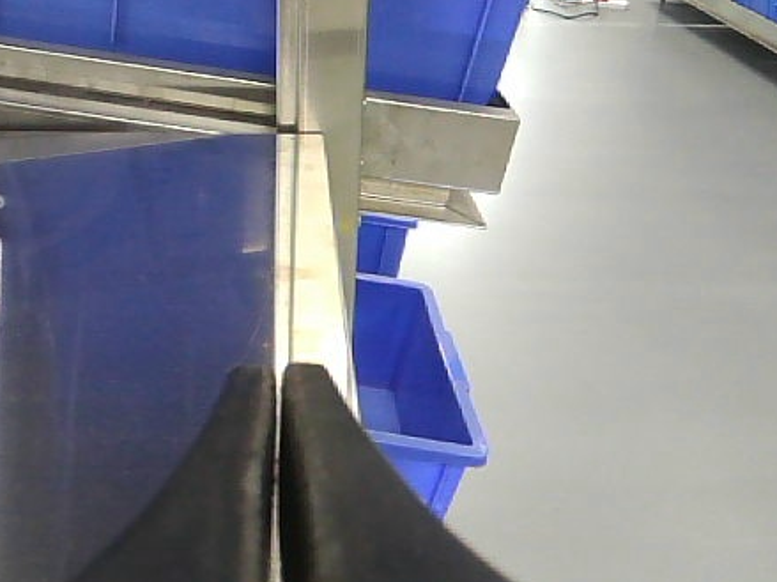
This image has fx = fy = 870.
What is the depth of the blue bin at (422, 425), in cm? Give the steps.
Real span: about 32.8 cm
Opposite edges: (377, 277), (448, 508)
Apparent span = sqrt((448 - 377)^2 + (508 - 277)^2) = 242 px
Distance from the camera = focal length * real span / apparent span = 870 * 32.8 / 242 = 117.9 cm
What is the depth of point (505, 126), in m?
0.688
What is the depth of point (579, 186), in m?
2.347
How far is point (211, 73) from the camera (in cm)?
66.5
